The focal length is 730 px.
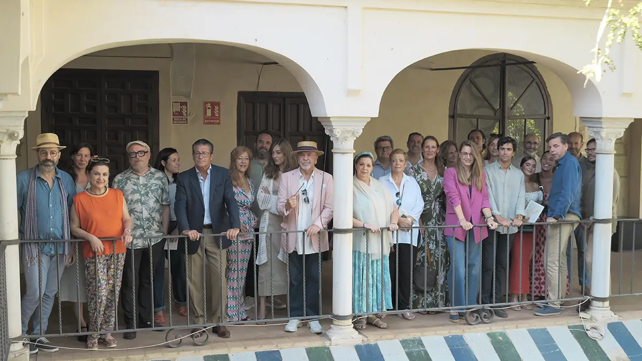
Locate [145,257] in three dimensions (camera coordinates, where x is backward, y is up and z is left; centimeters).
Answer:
(-672, -71, 162)

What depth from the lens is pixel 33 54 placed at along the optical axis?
18.4 feet

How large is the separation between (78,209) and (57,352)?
4.00 feet

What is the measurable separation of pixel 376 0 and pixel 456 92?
14.0ft

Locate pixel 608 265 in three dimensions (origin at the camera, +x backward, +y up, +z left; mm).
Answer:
(-7328, -857, -2893)

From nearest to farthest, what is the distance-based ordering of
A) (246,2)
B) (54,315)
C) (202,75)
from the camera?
(246,2), (54,315), (202,75)

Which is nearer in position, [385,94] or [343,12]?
[343,12]

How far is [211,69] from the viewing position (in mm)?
9336

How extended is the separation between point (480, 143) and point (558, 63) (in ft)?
6.39

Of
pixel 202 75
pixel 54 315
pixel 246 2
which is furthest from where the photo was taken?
pixel 202 75

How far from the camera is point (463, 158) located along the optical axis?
699cm

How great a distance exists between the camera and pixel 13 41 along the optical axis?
4.96 meters

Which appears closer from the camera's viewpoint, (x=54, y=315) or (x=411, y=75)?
(x=54, y=315)

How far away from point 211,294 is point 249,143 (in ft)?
8.10

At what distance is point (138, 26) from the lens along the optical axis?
589cm

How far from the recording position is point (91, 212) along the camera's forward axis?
239 inches

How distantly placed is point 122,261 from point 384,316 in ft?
8.56

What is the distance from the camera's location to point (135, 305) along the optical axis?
20.8ft

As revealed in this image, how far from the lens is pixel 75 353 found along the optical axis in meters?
6.12

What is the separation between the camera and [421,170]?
7258 mm

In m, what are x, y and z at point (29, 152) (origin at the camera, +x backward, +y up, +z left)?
(-8.62, 0.33, 3.45)

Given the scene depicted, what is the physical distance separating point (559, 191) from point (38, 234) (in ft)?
16.1

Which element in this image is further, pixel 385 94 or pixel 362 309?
pixel 385 94
